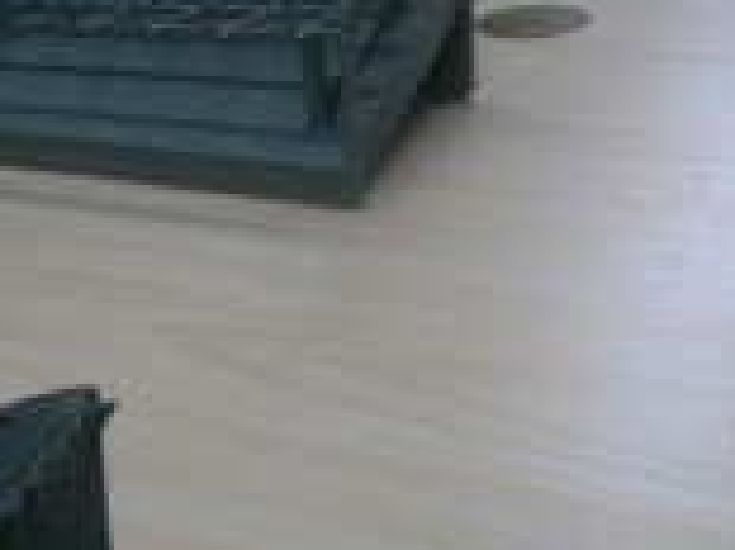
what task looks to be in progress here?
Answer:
Not clear from this frame; the gripper isn't holding anything visible, though it may be moving near the dark slatted object.
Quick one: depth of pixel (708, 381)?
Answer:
Looks like 23.1 cm.
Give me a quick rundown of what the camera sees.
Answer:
A pale wood-grain surface fills most of the view, with a dark slatted, mesh-sided object cut off at the top left. A flat brownish disc shape sits near the top edge, and a dark jagged-edged piece, likely part of the gripper, pokes in at the bottom left. The image is blurry and low-res.
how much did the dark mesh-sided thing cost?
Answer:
Can't tell its price from a photo.
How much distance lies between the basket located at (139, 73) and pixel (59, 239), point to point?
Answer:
They're about 7.8 cm apart.
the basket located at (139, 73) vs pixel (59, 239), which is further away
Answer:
The basket located at (139, 73) is farther.
